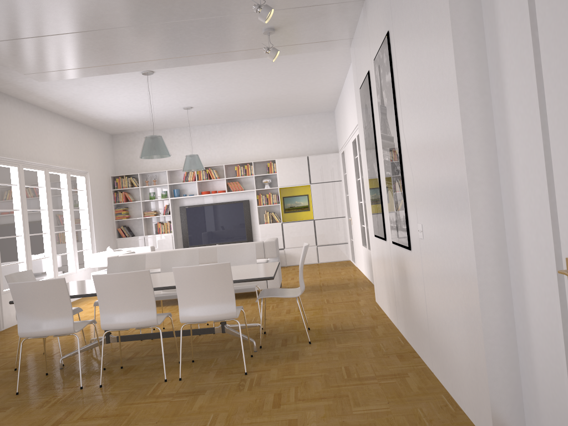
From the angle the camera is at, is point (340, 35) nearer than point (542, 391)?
No

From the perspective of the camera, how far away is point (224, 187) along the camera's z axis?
38.2 feet

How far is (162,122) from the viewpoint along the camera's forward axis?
1099 cm

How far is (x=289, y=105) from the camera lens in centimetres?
1044

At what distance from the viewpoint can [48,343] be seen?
5842 millimetres

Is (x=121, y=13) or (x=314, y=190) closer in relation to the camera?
(x=121, y=13)

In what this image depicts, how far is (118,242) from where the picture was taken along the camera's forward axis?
37.5 ft

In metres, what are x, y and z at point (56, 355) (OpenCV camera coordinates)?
(-2.42, 1.62, 5.23)

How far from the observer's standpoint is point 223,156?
11.7 meters

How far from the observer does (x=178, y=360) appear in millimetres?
4592

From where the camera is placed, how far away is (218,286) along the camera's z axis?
4001mm

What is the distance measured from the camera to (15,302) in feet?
13.3

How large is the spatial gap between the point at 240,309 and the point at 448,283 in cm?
194

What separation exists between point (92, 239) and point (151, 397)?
718cm

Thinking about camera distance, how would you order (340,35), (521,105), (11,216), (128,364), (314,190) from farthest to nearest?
1. (314,190)
2. (11,216)
3. (340,35)
4. (128,364)
5. (521,105)

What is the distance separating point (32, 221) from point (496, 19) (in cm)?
778

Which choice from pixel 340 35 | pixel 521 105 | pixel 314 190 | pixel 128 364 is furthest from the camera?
pixel 314 190

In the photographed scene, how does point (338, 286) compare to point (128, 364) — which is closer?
point (128, 364)

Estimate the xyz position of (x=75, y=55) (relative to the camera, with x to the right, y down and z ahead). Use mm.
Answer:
(-2423, -1711, 5705)

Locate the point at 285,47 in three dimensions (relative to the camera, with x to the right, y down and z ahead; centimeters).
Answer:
(2, -194, 618)

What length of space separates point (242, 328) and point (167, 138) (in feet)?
25.0

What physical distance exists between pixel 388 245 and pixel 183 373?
2321 mm

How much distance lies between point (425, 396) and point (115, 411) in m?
2.14
